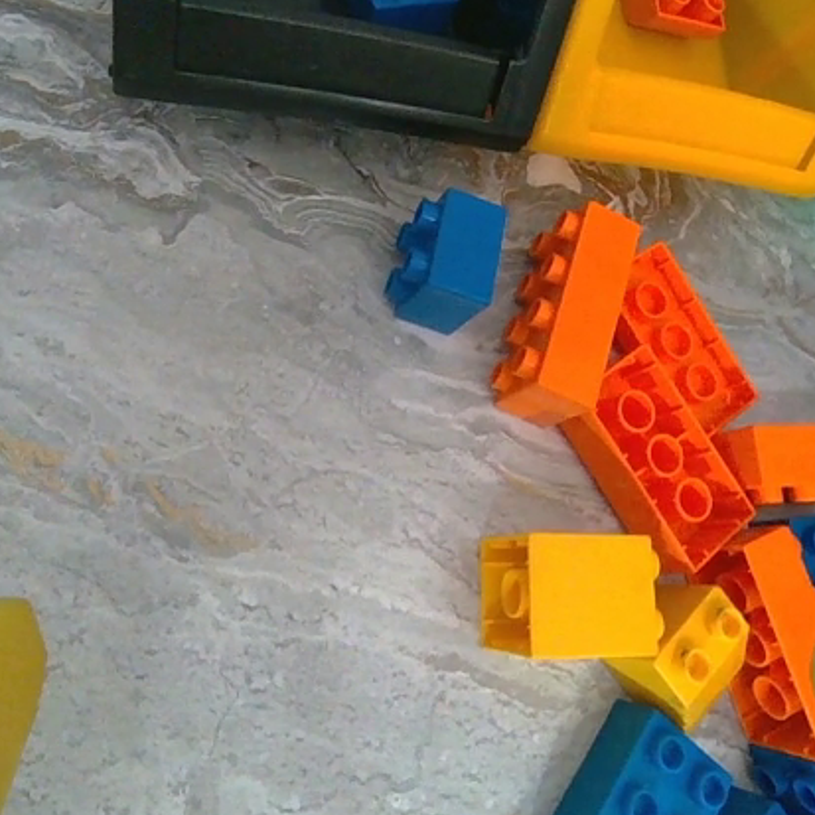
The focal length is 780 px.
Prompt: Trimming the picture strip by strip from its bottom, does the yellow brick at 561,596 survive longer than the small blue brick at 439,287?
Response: No

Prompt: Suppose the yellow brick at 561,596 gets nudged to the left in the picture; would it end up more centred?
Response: Yes

